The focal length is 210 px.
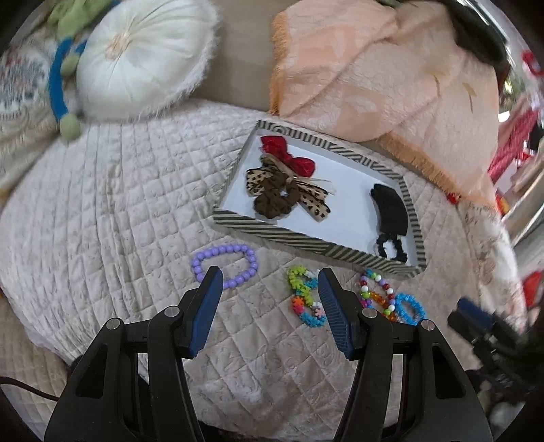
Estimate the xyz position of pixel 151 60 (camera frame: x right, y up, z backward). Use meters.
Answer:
(-0.234, 0.322, -0.272)

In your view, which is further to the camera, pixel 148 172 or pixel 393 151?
pixel 393 151

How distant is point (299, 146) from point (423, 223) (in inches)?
12.68

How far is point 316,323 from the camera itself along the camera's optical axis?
0.692ft

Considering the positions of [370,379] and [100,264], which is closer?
[370,379]

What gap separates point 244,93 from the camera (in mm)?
468

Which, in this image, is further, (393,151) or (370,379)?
(393,151)

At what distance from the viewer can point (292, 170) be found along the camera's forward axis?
33.2cm

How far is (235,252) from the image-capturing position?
247 millimetres

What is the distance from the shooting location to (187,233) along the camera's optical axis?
24.7 centimetres

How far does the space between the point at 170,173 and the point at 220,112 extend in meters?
0.230

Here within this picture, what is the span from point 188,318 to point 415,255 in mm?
355

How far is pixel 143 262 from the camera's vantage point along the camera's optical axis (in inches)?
8.29

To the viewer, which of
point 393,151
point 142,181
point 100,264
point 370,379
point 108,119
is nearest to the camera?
point 370,379

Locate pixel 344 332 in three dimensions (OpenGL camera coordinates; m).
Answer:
(0.029, -0.042, -0.070)

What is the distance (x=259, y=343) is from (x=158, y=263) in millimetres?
143

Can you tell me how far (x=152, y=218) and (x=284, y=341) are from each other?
0.722 ft

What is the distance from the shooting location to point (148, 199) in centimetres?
26.1

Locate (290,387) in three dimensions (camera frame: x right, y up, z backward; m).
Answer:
(0.023, -0.173, -0.171)

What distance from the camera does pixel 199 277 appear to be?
8.40 inches

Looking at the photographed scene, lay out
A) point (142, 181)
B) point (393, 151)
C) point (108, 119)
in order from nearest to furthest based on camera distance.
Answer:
point (142, 181) → point (108, 119) → point (393, 151)

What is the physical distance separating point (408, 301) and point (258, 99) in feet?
1.772

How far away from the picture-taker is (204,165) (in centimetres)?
32.1
